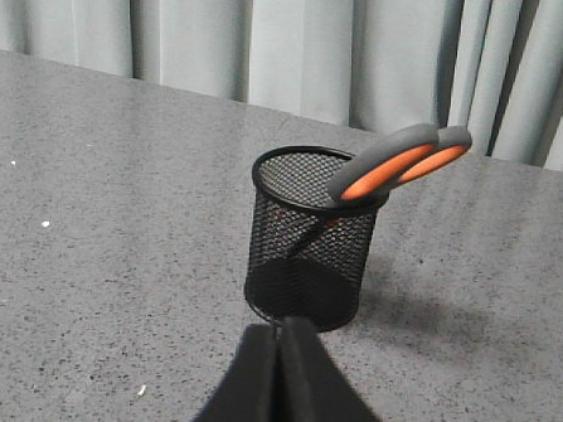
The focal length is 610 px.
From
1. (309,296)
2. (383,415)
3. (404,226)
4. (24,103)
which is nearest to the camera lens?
(383,415)

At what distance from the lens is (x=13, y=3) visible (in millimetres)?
794

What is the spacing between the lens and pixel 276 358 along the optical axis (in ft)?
0.316

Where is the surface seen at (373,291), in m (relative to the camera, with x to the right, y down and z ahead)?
(0.067, 0.059, 0.452)

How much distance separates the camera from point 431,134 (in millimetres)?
314

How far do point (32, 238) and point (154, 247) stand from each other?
3.47 inches

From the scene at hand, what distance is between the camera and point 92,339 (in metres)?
0.376

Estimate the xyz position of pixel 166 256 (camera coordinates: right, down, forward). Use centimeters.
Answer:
(-8.5, 3.4, 45.9)

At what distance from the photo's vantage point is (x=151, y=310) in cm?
40.5

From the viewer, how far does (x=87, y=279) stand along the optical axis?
0.425 m

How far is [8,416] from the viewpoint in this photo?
1.057ft

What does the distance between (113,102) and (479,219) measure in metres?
0.415

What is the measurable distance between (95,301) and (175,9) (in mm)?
440

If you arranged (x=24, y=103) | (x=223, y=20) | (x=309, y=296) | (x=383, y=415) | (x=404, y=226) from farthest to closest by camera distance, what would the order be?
(x=223, y=20) → (x=24, y=103) → (x=404, y=226) → (x=309, y=296) → (x=383, y=415)

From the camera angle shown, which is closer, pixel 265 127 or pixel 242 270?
pixel 242 270

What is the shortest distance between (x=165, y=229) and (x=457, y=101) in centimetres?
39.7

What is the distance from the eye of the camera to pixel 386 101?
0.753 metres

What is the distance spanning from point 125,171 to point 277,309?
0.234 meters

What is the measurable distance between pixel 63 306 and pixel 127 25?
18.59 inches

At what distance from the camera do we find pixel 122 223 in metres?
0.490

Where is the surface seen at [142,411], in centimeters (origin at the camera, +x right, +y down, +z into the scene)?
(-7.4, 10.7, 33.4)

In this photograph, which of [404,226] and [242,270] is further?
[404,226]

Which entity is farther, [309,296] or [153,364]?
[309,296]
